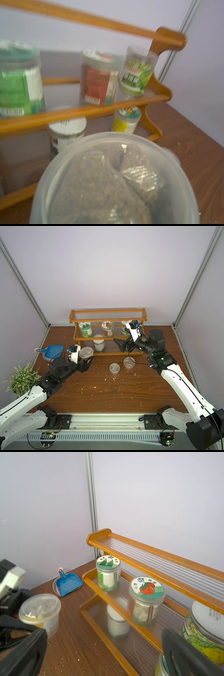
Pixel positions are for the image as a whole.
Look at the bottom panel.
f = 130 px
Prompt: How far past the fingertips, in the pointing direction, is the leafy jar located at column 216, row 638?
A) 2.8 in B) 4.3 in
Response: A

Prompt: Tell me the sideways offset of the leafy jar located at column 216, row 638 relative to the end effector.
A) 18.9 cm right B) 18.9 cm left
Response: A

